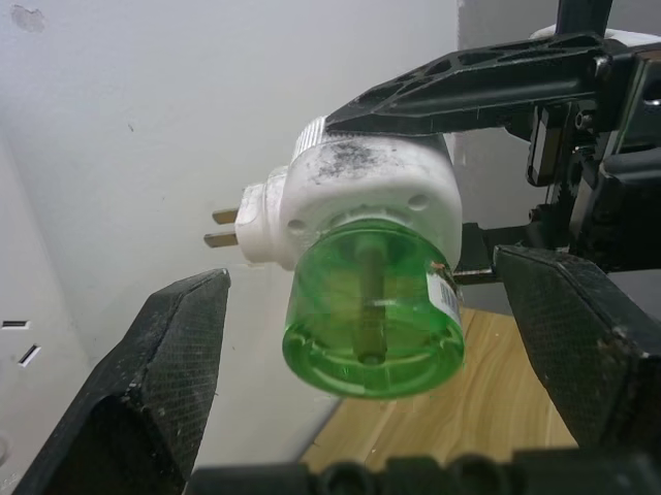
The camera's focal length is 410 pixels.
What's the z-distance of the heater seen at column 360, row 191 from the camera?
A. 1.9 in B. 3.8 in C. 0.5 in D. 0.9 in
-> B
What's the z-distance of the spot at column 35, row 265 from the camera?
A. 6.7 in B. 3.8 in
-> A
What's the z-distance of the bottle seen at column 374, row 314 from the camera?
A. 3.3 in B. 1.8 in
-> A
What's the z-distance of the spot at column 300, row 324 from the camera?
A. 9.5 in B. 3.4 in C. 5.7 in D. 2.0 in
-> B
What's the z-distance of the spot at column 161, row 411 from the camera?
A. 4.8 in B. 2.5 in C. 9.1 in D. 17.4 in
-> B
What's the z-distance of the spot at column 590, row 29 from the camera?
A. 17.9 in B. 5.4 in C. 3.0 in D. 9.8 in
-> B
